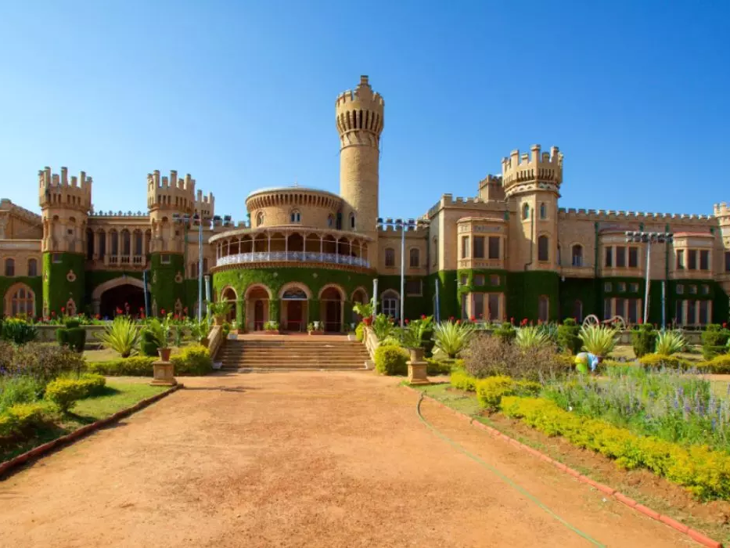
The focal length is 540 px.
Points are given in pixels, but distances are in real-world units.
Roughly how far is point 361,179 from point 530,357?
29.7 meters

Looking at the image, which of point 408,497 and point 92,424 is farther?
point 92,424

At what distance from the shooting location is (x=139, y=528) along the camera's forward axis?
637 centimetres

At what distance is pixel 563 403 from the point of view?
11844 millimetres

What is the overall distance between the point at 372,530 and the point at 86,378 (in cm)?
1159

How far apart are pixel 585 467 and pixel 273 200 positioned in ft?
121

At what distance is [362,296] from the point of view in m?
40.4

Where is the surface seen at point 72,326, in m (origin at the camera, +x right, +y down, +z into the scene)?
(-13.77, 2.48, 25.44)

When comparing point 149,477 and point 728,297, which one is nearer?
point 149,477

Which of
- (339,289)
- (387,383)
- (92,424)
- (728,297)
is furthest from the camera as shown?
(728,297)

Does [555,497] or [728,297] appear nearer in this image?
[555,497]

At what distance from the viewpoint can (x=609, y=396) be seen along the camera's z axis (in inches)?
438

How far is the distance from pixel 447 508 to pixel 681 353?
28.4 meters

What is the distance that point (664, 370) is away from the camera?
1333 centimetres

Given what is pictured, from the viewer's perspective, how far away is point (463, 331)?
2685cm

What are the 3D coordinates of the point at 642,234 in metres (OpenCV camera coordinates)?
(18.93, -2.70, 36.97)

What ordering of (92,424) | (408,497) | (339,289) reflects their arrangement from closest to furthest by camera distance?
1. (408,497)
2. (92,424)
3. (339,289)

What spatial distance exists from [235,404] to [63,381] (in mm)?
4448

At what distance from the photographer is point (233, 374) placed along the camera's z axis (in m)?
22.9

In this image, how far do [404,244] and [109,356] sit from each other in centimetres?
2657

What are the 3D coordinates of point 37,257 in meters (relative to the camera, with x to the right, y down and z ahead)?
(-27.38, -1.41, 45.15)

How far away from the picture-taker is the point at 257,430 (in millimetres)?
11750

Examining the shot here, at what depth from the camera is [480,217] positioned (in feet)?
136
